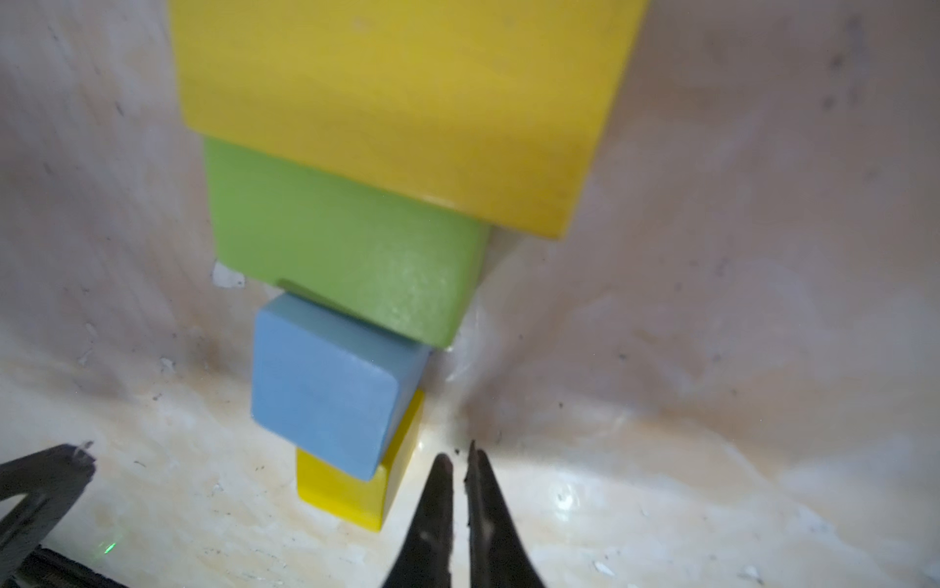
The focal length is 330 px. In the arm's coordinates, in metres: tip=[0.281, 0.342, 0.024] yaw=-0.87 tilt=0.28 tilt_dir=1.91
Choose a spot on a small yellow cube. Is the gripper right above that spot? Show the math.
Small yellow cube: pixel (346, 499)
Spot straight below the gripper: (467, 449)
Gap right in the picture ≈ -0.025 m
Gap up in the picture ≈ 0.005 m (measured in the arm's xy plane; from this camera angle, the point appears below the landing spot)
Picture right, in the arm's axes = (cos(yaw), sin(yaw)) = (cos(-0.87), sin(-0.87)) = (0.645, -0.764)
Picture up, in the arm's axes = (-sin(yaw), cos(yaw)) = (0.764, 0.645)
Move = gap right × picture right + gap up × picture up = -0.025 × (0.645, -0.764) + 0.005 × (0.764, 0.645) = (-0.012, 0.022) m
New position = tip + move = (0.281, 0.342) + (-0.012, 0.022) = (0.269, 0.364) m
Length of the move = √((-0.012)² + 0.022²) = 0.025 m
Lined up (within 0.02 m)? 0.025 ≥ 0.02, so no
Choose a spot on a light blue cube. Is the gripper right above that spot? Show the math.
Light blue cube: pixel (326, 376)
Spot straight below the gripper: (467, 449)
Gap right in the picture ≈ -0.021 m
Gap up in the picture ≈ 0.044 m
Picture right, in the arm's axes = (cos(yaw), sin(yaw)) = (cos(-0.87), sin(-0.87)) = (0.645, -0.764)
Picture up, in the arm's axes = (-sin(yaw), cos(yaw)) = (0.764, 0.645)
Move = gap right × picture right + gap up × picture up = -0.021 × (0.645, -0.764) + 0.044 × (0.764, 0.645) = (0.020, 0.044) m
New position = tip + move = (0.281, 0.342) + (0.020, 0.044) = (0.301, 0.386) m
Length of the move = √(0.020² + 0.044²) = 0.048 m
Lined up (within 0.02 m)? 0.048 ≥ 0.02, so no
